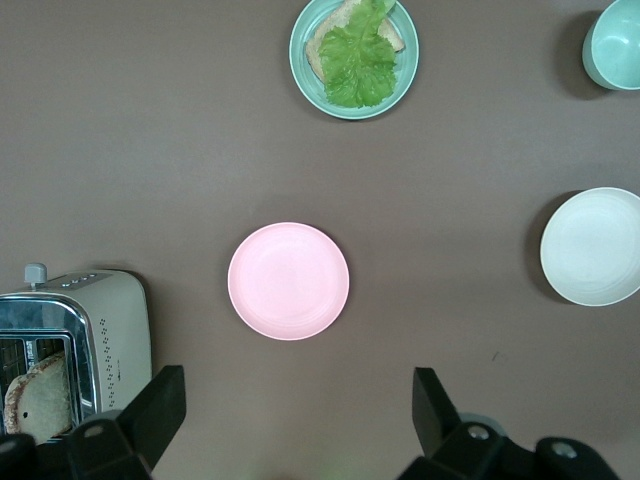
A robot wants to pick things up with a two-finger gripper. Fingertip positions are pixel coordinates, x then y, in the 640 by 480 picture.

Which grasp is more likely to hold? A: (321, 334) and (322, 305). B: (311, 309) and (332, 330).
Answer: B

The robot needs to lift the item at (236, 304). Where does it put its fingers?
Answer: [[326, 292], [350, 300]]

